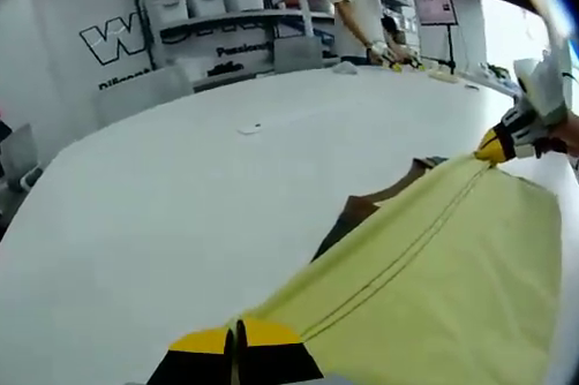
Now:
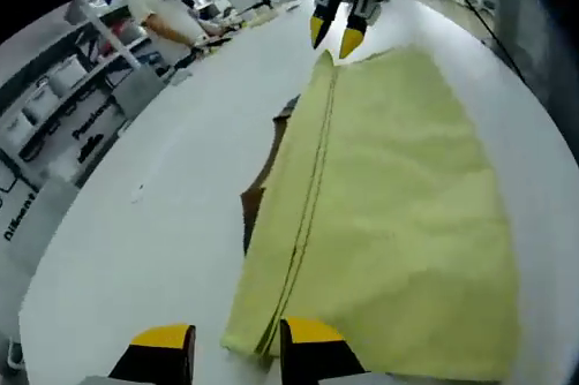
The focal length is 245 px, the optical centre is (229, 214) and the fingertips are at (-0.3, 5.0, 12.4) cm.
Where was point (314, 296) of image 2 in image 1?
[354, 347]
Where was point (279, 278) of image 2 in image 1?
[333, 302]
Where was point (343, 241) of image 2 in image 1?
[414, 313]
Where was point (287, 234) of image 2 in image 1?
[367, 269]
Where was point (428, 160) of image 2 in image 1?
[515, 303]
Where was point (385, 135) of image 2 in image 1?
[498, 251]
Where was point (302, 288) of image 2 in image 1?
[348, 329]
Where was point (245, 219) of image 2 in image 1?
[339, 220]
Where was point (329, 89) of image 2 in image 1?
[474, 175]
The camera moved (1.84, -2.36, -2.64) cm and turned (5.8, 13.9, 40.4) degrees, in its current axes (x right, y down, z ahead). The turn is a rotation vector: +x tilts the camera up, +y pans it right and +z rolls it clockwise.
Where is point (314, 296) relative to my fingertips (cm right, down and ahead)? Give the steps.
Same point in image 1: (354, 347)
Lens distortion: too large to triangulate
Estimated depth ≈ 13.2 cm
Right of the camera ≈ 5.0 cm
Down from the camera ≈ 4.9 cm
Offset = (right, down, depth) - fingertips = (5.0, 4.9, 13.2) - (-0.3, 5.0, 12.4) = (5.3, -0.1, 0.8) cm
Between the fingers? no
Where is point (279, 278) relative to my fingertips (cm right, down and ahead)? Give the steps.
Same point in image 1: (333, 302)
Lens distortion: too large to triangulate
Estimated depth ≈ 15.2 cm
Right of the camera ≈ 3.2 cm
Down from the camera ≈ 4.1 cm
Offset = (right, down, depth) - fingertips = (3.2, 4.1, 15.2) - (-0.3, 5.0, 12.4) = (3.5, -0.9, 2.8) cm
Between the fingers? no
